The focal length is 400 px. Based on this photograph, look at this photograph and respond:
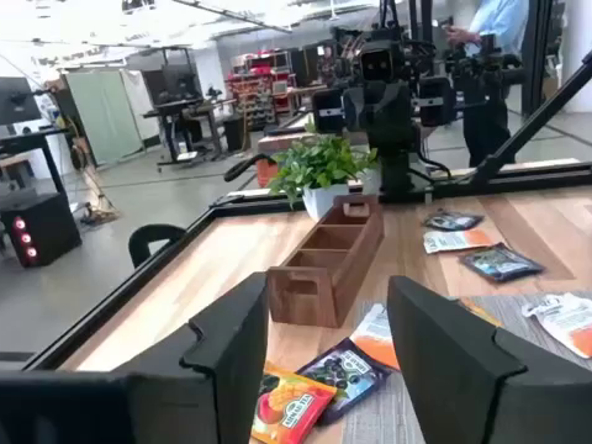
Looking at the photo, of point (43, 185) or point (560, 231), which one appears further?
point (43, 185)

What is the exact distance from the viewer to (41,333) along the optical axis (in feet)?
7.433

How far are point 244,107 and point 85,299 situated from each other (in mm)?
3135

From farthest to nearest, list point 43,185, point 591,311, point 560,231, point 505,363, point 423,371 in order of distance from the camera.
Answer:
point 43,185 > point 560,231 > point 591,311 > point 423,371 > point 505,363

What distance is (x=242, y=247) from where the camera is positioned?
654mm

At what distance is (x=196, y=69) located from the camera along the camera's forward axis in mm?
4967

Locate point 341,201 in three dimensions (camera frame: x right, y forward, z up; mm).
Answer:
(70, 622, 32)

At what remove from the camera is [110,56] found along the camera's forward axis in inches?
188.82

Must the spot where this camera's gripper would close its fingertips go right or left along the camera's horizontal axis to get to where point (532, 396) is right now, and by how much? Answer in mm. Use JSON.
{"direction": "right", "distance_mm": 21}

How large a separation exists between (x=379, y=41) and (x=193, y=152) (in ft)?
16.126

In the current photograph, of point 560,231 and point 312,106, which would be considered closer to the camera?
point 560,231

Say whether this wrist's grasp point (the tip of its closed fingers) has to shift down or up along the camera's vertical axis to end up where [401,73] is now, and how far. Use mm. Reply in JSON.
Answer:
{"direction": "up", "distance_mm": 228}

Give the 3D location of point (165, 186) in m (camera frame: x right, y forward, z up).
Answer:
(-1.545, 4.758, 0.417)

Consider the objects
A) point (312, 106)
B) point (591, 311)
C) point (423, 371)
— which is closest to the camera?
point (423, 371)

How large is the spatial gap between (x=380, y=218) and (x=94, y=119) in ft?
16.219

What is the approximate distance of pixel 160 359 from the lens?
60 millimetres

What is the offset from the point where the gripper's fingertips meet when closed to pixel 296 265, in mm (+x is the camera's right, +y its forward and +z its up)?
(-11, 361, -31)

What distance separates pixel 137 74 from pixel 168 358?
566.8 cm

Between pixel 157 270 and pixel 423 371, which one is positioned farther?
pixel 157 270

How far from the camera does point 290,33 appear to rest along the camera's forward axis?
4.807 metres

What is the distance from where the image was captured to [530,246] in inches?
19.50

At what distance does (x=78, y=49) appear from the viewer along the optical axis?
15.281 ft

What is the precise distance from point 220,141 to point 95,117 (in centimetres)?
146.1

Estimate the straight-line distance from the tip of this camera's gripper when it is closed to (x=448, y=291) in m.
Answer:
0.365

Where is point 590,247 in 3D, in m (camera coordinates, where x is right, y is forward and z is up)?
(0.350, 0.467, -0.030)

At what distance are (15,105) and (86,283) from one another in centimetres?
228.5

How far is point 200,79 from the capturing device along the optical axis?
5.008 m
